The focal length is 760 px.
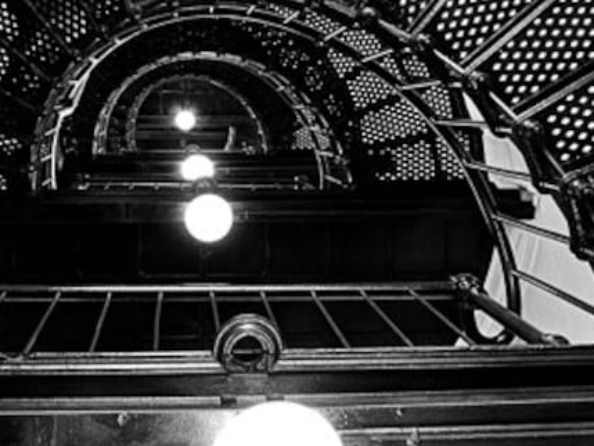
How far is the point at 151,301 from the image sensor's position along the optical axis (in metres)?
4.97

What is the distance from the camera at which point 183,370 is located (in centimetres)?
221

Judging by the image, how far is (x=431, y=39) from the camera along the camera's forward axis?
3.23 m

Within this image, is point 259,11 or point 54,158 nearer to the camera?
point 259,11

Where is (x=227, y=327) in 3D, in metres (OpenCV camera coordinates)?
(-0.18, 0.27, 2.03)

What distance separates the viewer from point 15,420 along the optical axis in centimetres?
192

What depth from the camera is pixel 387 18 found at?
3.29m

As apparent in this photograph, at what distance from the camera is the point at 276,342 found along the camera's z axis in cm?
207

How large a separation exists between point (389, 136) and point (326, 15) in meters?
2.54

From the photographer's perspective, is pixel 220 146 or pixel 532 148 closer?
pixel 532 148

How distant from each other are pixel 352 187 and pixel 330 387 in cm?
296

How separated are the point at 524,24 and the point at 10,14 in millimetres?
2534

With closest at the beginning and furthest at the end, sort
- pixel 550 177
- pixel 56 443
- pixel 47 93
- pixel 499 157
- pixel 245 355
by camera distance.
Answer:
pixel 56 443
pixel 245 355
pixel 550 177
pixel 47 93
pixel 499 157

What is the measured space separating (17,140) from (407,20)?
247 centimetres

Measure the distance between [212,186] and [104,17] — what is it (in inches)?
44.1

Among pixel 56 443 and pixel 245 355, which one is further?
pixel 245 355

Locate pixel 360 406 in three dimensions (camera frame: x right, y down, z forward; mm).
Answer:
(163, 481, 2075)

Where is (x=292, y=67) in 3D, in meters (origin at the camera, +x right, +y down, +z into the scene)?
(-0.04, -1.41, 6.86)

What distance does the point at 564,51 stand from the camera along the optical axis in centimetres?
315

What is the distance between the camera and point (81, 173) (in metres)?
6.46

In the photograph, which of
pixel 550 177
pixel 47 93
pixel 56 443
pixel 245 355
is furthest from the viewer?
pixel 47 93

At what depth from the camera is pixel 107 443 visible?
6.40ft

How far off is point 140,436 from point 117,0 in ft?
8.11
